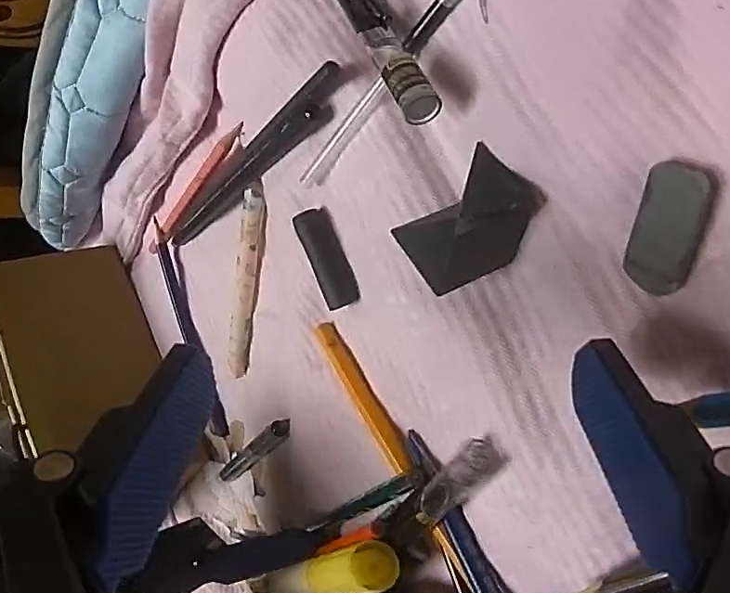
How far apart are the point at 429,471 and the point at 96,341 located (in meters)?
0.26

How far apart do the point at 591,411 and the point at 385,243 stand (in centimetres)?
10.4

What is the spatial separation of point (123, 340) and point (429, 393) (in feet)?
0.85

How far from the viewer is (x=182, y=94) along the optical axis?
0.26m

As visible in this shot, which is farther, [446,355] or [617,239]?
[446,355]

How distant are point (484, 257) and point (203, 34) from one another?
0.16 metres

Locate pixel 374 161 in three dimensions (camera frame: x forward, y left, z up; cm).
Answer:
(19.0, -0.3, 4.6)

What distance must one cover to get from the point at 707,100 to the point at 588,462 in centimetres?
9.9

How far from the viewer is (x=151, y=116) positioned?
0.30 metres

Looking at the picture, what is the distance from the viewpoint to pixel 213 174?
27.8 cm

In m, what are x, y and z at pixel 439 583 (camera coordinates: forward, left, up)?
(0.205, -0.027, -0.115)

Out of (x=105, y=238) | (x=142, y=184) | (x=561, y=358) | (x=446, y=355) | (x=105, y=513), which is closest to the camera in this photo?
(x=105, y=513)

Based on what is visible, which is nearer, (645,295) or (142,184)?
(645,295)

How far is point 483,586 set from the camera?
0.18 meters

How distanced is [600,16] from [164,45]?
0.686 feet

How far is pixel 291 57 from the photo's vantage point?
20.0cm

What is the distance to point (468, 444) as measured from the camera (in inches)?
7.16

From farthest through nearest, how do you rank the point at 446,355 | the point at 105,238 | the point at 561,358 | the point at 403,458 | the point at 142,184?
the point at 105,238 → the point at 142,184 → the point at 403,458 → the point at 446,355 → the point at 561,358

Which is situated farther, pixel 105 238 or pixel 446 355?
pixel 105 238

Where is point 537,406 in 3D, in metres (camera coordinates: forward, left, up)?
(0.157, -0.049, -0.033)

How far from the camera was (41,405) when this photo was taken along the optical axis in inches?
12.45

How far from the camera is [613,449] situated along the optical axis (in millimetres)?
96

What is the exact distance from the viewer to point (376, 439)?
213mm
